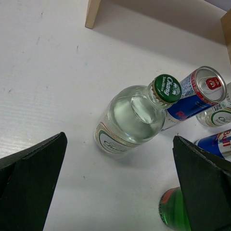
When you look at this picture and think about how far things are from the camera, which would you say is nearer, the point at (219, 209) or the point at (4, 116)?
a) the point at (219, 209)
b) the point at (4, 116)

a

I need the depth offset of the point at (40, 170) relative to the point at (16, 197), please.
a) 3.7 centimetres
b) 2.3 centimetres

b

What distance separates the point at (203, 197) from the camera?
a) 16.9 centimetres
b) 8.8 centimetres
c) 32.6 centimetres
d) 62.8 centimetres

b

